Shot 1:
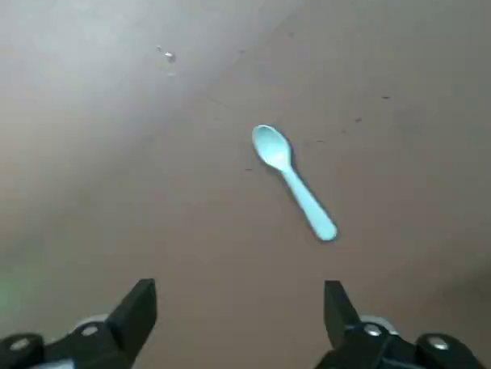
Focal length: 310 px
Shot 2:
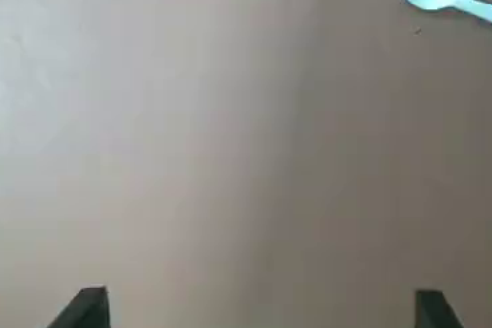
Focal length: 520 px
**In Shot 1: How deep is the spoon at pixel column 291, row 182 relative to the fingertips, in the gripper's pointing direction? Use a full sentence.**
Along the gripper's pointing direction, the spoon at pixel column 291, row 182 lies ahead of the fingertips by 0.207 meters.

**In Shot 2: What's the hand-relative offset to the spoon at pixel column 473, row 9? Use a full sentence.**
My fingers reach the spoon at pixel column 473, row 9 once I move 0.189 meters right, 0.117 meters up and 0.385 meters forward.

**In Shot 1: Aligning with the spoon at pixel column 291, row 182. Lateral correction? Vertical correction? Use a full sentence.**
Before approaching the spoon at pixel column 291, row 182, the arm must first move 0.045 meters right and 0.024 meters up.

